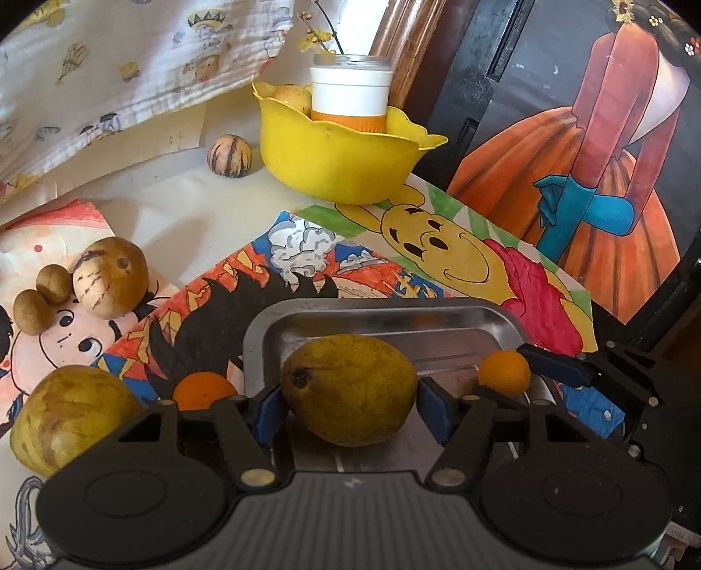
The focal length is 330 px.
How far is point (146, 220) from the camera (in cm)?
23.3
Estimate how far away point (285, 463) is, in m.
0.138
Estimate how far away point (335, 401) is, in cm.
12.3
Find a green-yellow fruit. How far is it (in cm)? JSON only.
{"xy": [349, 386], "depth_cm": 12.3}
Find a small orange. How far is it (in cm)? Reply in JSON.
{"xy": [504, 371], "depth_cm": 18.0}
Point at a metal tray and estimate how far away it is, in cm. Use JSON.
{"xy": [446, 337], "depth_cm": 22.9}
